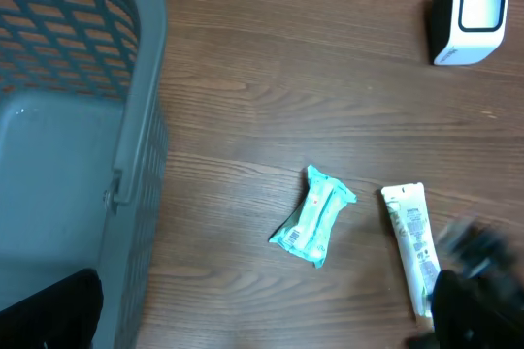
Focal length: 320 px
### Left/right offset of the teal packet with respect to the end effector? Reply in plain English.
Approximately 2.8 inches right.

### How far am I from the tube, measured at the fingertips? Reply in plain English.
Something like 16.7 inches.

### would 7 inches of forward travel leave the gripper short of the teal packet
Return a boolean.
True

